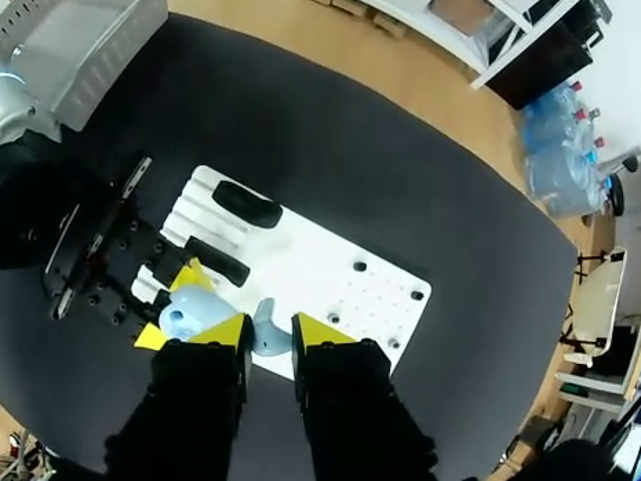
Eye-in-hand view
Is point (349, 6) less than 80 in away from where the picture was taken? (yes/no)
Yes.
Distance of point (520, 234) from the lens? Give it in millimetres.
About 381 mm.
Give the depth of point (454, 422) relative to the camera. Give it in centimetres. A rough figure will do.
About 34 cm.
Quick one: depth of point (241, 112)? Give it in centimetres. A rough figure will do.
About 30 cm.
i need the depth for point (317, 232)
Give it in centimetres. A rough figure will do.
About 30 cm.
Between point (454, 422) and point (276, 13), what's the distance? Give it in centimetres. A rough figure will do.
About 167 cm.
